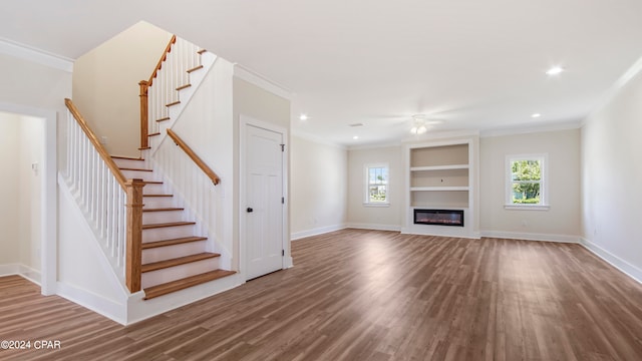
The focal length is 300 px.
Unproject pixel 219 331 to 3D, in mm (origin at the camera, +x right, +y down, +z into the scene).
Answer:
(-857, 1271, 2549)

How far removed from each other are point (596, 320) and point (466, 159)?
19.0 feet

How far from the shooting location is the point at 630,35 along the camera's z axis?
3084 millimetres

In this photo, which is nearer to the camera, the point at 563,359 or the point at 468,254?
the point at 563,359

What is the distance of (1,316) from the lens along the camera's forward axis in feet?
9.18

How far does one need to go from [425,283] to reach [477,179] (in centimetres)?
481

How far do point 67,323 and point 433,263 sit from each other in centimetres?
469

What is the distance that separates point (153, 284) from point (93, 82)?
3.69m

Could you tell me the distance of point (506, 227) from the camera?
7.62 m

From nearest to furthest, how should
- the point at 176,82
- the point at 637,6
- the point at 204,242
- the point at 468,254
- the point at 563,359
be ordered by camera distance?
the point at 563,359
the point at 637,6
the point at 204,242
the point at 176,82
the point at 468,254

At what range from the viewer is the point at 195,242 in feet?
12.3

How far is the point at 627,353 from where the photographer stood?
7.32 feet

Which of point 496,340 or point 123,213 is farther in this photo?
point 123,213

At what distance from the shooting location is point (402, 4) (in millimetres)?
2566

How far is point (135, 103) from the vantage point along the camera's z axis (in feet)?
17.6

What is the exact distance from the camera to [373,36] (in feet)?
10.2

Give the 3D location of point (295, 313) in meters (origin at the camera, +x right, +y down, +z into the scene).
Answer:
(-0.25, 1.29, 2.94)

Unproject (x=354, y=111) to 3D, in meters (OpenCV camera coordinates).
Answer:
(0.66, -1.36, 5.97)

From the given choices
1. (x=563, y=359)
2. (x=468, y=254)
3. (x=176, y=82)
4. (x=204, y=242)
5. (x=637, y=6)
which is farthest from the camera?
(x=468, y=254)

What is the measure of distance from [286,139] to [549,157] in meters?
6.47

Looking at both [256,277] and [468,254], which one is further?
[468,254]

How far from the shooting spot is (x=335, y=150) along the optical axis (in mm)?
9469

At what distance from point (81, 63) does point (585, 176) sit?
381 inches
